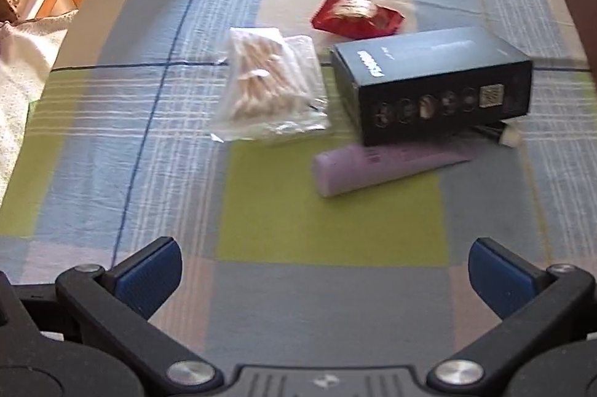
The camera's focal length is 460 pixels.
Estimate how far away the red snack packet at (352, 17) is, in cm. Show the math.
True size ~ 7.3 cm
Edges: (317, 9), (399, 30)
Apparent size = sqrt((399 - 317)**2 + (30 - 9)**2) = 85 px
Depth = focal length * true size / apparent size = 460 * 7.3 / 85 = 39.5 cm
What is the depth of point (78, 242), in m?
0.289
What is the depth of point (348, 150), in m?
0.299
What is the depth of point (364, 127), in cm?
29.4
